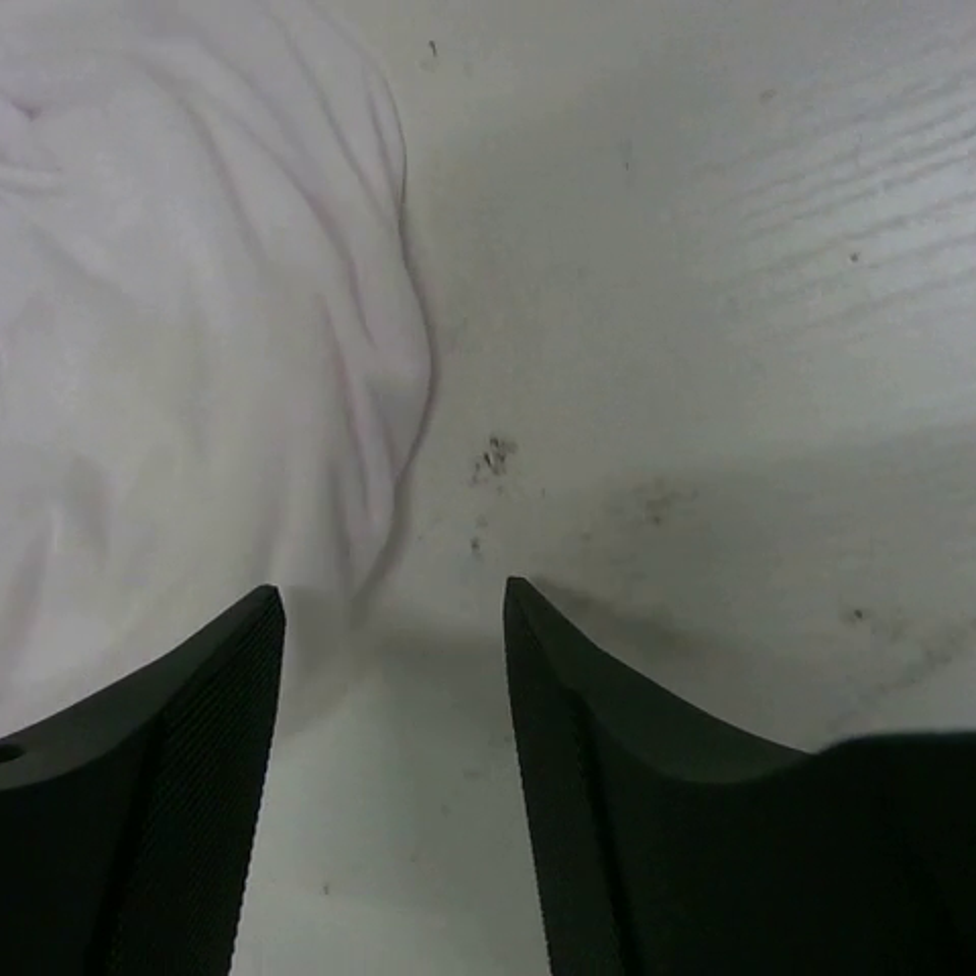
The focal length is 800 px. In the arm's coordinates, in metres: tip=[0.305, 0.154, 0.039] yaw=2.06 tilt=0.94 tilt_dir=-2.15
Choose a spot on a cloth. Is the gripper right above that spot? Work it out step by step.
Cloth: pixel (96, 346)
Spot straight below the gripper: (446, 581)
Error right in the picture ≈ -0.106 m
Error up in the picture ≈ 0.055 m
Picture right, in the arm's axes = (cos(yaw), sin(yaw)) = (cos(2.06), sin(2.06)) = (-0.470, 0.883)
Picture up, in the arm's axes = (-sin(yaw), cos(yaw)) = (-0.883, -0.470)
Move = error right × picture right + error up × picture up = -0.106 × (-0.470, 0.883) + 0.055 × (-0.883, -0.470) = (0.001, -0.119) m
New position = tip + move = (0.305, 0.154) + (0.001, -0.119) = (0.306, 0.035) m
Distance to move = √(0.001² + (-0.119)²) = 0.119 m
Lined up (within 0.02 m)? 0.119 ≥ 0.02, so no
